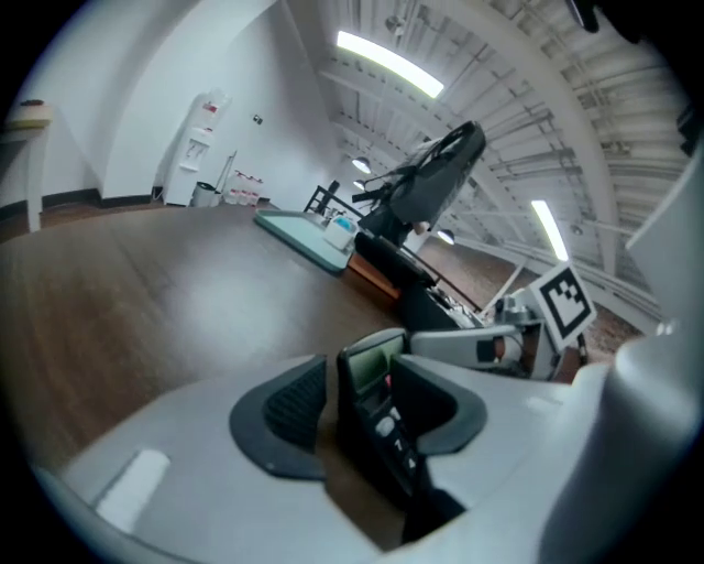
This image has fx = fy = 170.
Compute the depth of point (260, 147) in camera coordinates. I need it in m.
Approximately 2.148 m.
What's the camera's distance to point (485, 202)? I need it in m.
Approximately 2.823 m.
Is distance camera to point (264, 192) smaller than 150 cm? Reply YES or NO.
NO.
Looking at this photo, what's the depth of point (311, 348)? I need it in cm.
Approximately 15.5 cm.
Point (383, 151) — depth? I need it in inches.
Approximately 139.0 in.
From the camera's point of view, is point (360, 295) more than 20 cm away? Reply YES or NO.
YES.
